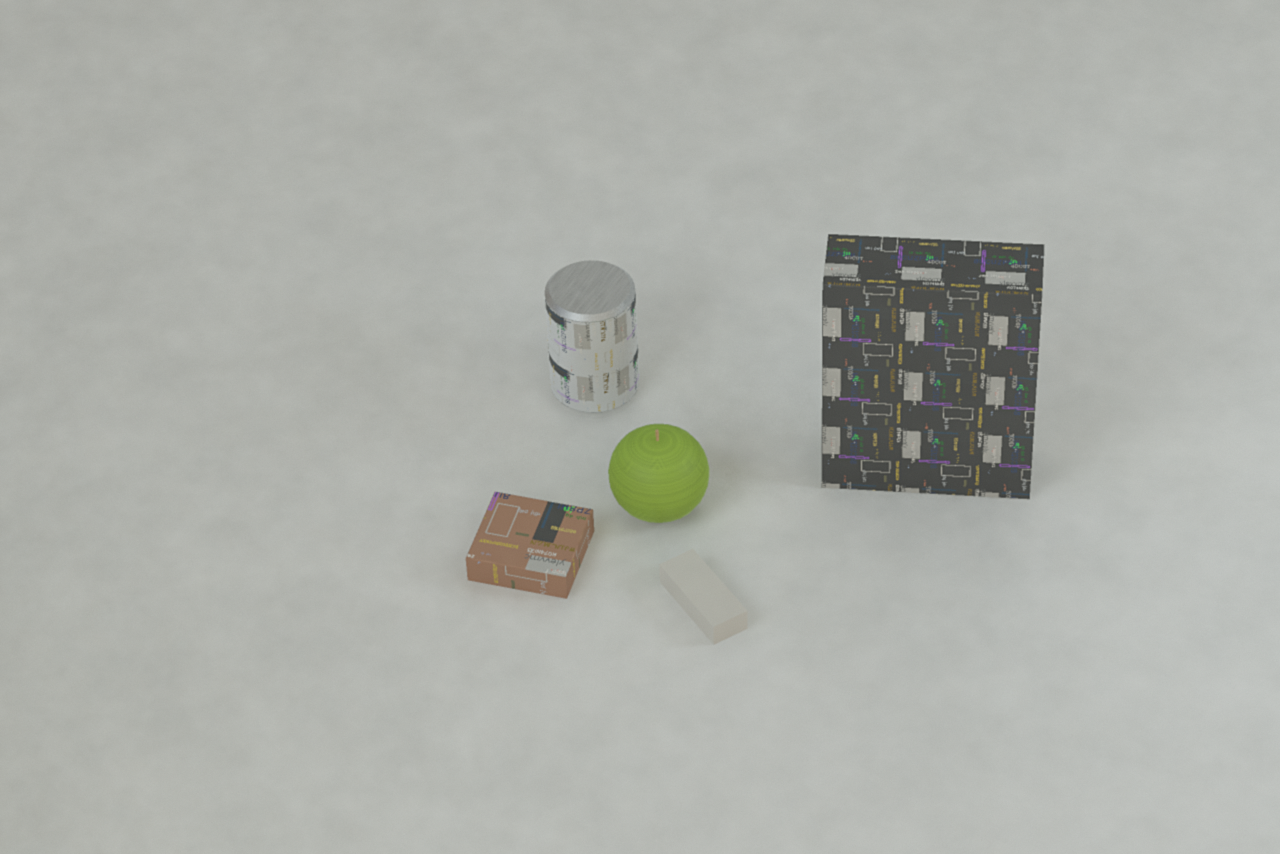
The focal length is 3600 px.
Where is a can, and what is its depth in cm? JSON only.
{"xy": [592, 336], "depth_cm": 290.6}
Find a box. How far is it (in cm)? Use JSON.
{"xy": [530, 545], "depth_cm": 282.8}
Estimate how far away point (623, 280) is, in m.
2.923
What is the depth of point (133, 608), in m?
2.830
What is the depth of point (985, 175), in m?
3.171
